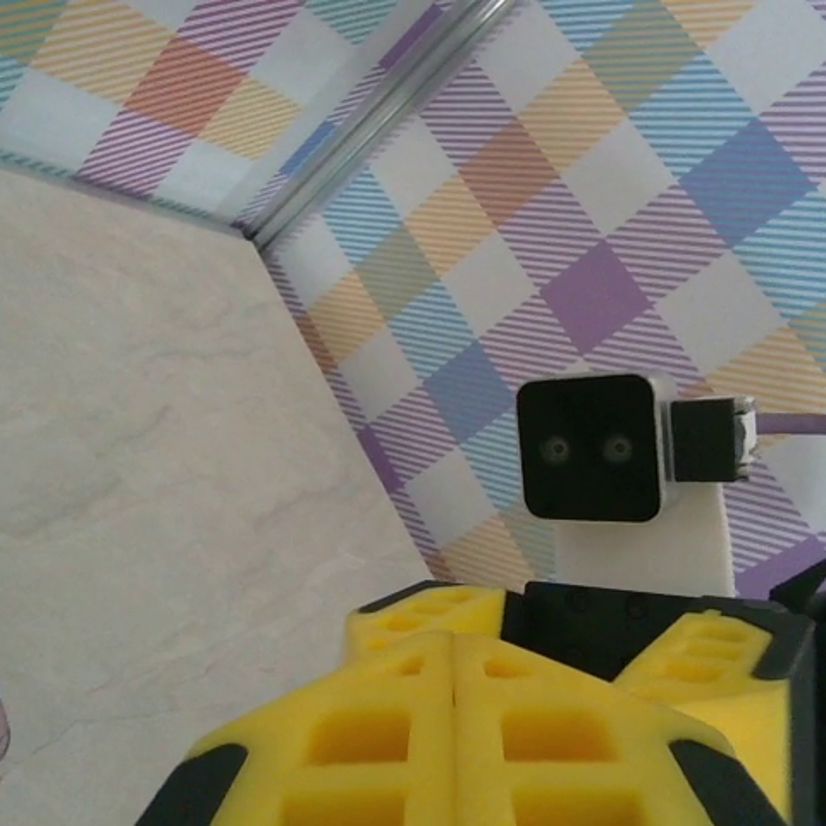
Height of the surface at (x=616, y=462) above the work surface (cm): 34.8
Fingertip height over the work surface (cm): 33.8
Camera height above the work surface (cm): 39.4
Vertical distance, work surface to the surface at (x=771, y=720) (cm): 36.3
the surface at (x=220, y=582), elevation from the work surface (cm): 0.0
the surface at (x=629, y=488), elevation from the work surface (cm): 34.7
